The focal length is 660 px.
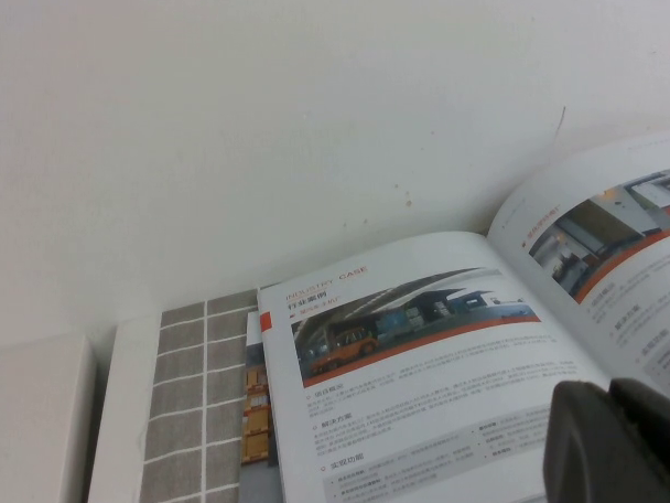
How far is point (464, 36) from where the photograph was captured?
0.53 metres

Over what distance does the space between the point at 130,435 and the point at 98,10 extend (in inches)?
11.43

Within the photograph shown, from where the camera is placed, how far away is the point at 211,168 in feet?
1.75

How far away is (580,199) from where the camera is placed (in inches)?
20.78

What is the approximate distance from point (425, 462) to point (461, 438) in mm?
25

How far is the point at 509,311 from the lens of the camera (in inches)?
18.59

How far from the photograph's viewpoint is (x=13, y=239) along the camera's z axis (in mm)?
528

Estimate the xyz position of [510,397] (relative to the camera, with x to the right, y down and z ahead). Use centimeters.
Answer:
(10.4, 8.7, 39.4)

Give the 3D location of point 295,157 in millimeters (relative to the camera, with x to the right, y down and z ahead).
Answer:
(-32, -77, 547)

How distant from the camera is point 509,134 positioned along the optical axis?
584 mm

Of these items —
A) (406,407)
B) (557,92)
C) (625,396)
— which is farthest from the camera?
(557,92)

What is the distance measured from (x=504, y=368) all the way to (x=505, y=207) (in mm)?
211

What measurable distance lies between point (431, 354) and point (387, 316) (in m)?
0.06

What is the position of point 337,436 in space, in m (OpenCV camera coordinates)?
(0.002, 0.113, 0.407)

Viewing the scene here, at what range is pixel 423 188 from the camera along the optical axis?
0.59m

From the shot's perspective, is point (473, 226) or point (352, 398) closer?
point (352, 398)

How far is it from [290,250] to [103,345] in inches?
7.37

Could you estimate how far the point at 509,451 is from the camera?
36.1 centimetres

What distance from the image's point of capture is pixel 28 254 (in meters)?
0.54

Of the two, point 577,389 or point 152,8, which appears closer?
point 577,389

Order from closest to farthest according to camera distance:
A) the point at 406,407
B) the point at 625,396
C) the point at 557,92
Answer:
the point at 625,396 < the point at 406,407 < the point at 557,92

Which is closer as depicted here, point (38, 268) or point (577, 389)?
point (577, 389)

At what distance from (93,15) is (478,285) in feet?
1.09
